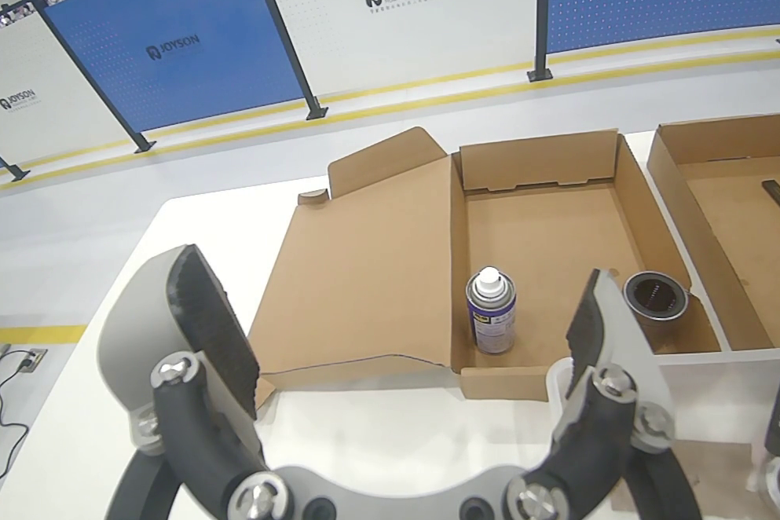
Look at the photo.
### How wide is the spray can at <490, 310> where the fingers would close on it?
roughly 4.1 cm

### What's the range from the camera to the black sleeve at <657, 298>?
That's 33.0 cm.

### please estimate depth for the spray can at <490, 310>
Depth: 32.5 cm.

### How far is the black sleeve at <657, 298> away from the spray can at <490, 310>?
~15.2 cm

